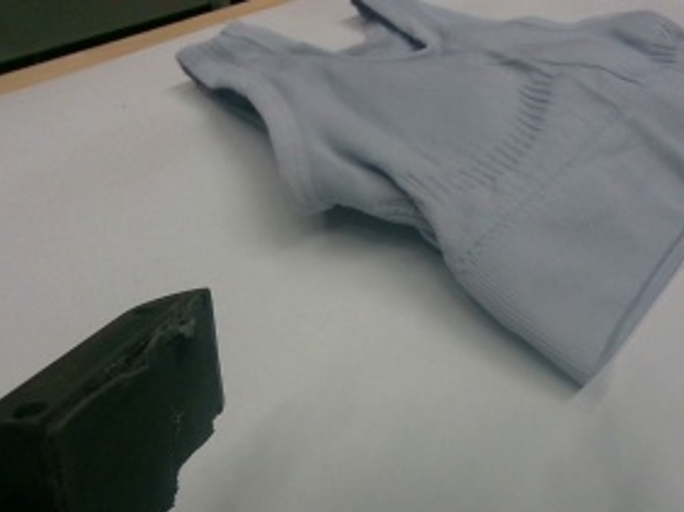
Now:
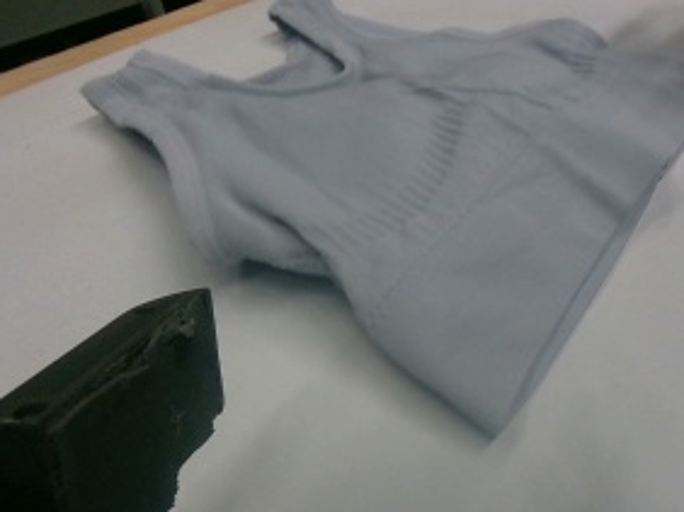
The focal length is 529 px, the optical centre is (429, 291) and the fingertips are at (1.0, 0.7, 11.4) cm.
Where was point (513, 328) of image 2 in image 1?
[599, 287]
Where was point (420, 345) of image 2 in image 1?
[511, 292]
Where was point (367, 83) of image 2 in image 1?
[453, 55]
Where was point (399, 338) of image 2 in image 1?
[489, 283]
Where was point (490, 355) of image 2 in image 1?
[577, 309]
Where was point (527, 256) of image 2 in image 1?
[614, 220]
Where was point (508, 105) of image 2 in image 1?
[596, 79]
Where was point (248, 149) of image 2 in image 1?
[341, 105]
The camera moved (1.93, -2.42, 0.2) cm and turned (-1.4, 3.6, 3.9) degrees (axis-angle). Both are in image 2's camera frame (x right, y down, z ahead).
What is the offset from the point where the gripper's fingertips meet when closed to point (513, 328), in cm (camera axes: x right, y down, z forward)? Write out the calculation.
Same point in image 1: (599, 287)
Lens distortion: small
Corrected for the turn = (599, 287) rotated by (1.4, -3.6, -3.9) degrees = (562, 264)
Parallax in y = 264 - 328 = -64 px
Pixels from centre = 264 - 291 = -27 px
Depth = (focal length · move down - pixels from centre · move ahead) / parallax = (529 · (-2.42) - (-27) · 0.2) / (-64) = (-1280.18 - (-5.4)) / (-64) = -1274.78 / (-64) = 19.9 cm
Right of the camera = (x - centre x) · depth / focal length = (513 - 429) · 19.9 / 529 = 3.2 cm
Down from the camera = (y - centre y) · depth / focal length = (328 - 291) · 19.9 / 529 = 1.4 cm
Offset = (right, down, depth) - fingertips = (3.2, 1.4, 19.9) - (1.0, 0.7, 11.4) = (2.2, 0.7, 8.5) cm
Would closing now pinch that exact spot? no
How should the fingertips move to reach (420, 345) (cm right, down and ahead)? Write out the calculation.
Same point in image 1: (511, 292)
Lens distortion: small
Corrected for the turn = (511, 292) rotated by (1.4, -3.6, -3.9) degrees = (477, 275)
Parallax in y = 275 - 345 = -70 px
Pixels from centre = 275 - 291 = -16 px
Depth = (focal length · move down - pixels from centre · move ahead) / parallax = (529 · (-2.42) - (-16) · 0.2) / (-70) = (-1280.18 - (-3.2)) / (-70) = -1276.98 / (-70) = 18.2 cm
Right of the camera = (x - centre x) · depth / focal length = (420 - 429) · 18.2 / 529 = -0.3 cm
Down from the camera = (y - centre y) · depth / focal length = (345 - 291) · 18.2 / 529 = 1.9 cm
Offset = (right, down, depth) - fingertips = (-0.3, 1.9, 18.2) - (1.0, 0.7, 11.4) = (-1.3, 1.2, 6.8) cm
Would closing now pinch that exact spot? no
